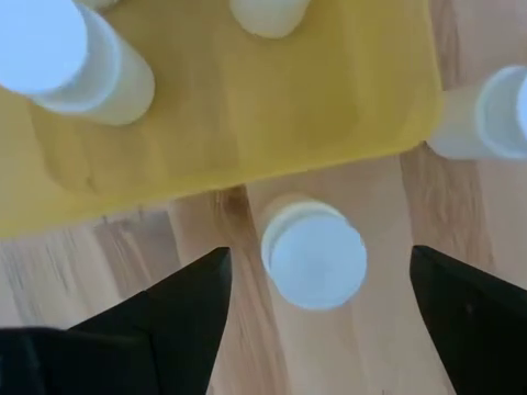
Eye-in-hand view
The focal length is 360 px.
Which side of the fingers is the round white cap seen at x=24, y=33 on, and how far over? No need to be exact.

4 inches left

Moving forward 1 inch along where it's aimed, does the hand stay short of the white bottle seen at x=269, y=18? Reply YES or NO.

YES

Looking down the gripper's axis, how far ahead of the tips is the round white cap seen at x=24, y=33? No need to be exact.

1 inch

Is the target, the white bottle seen at x=269, y=18, left or right of where the fingers are?

left

